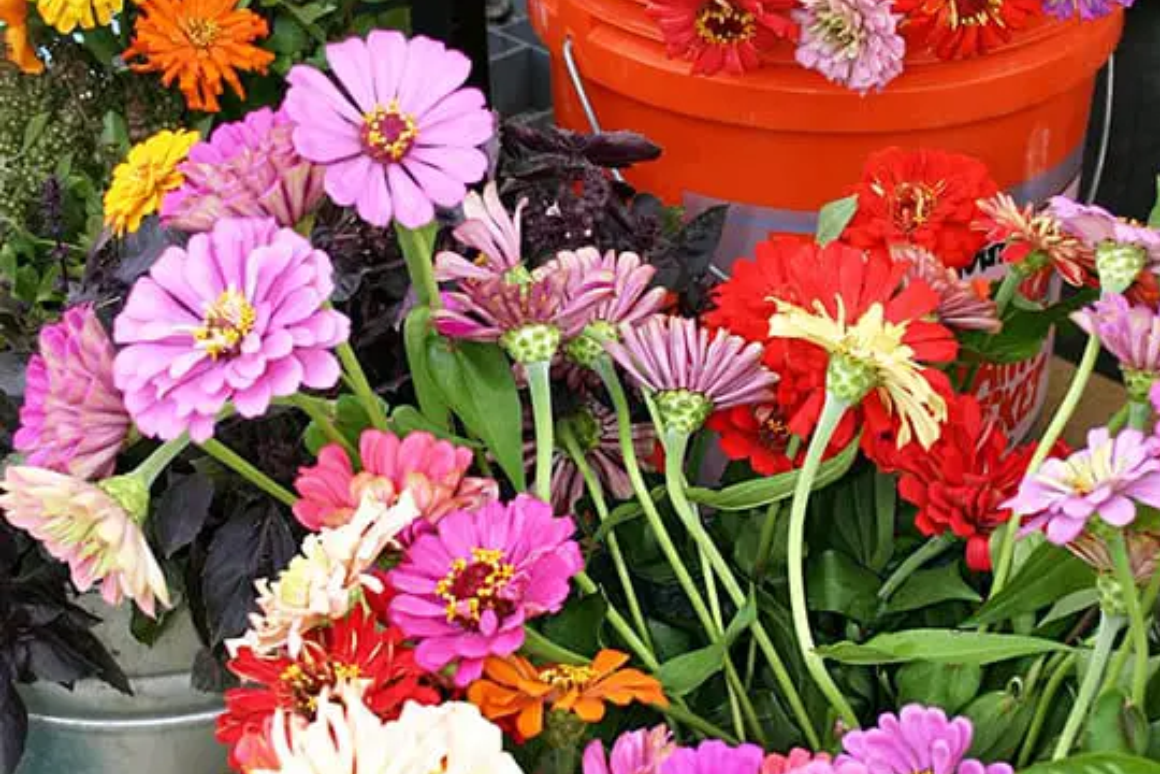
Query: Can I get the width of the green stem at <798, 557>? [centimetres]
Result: approximately 0.5 centimeters
